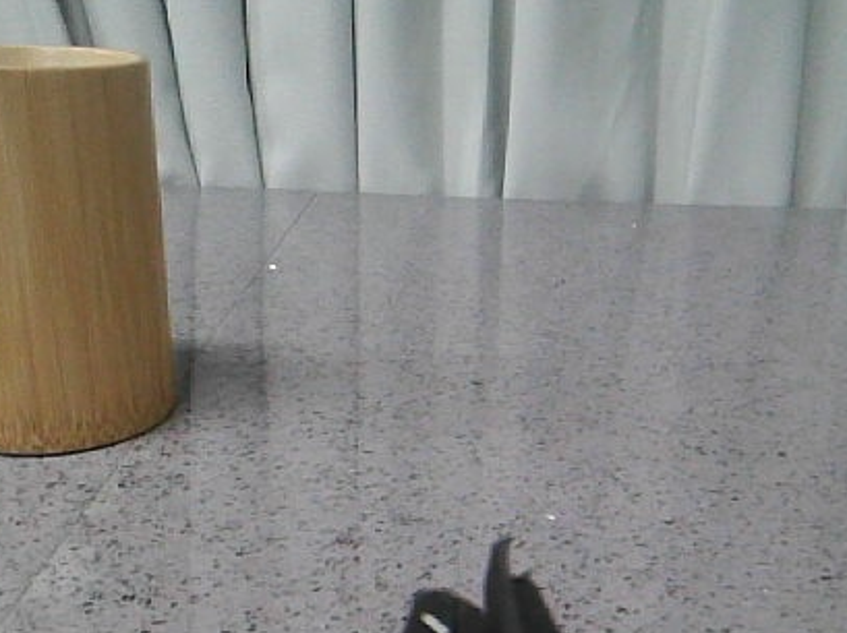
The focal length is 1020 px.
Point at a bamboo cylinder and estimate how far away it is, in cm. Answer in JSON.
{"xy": [25, 141], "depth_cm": 31.7}
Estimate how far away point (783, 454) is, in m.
0.379
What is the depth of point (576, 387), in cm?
43.2
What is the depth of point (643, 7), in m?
0.706
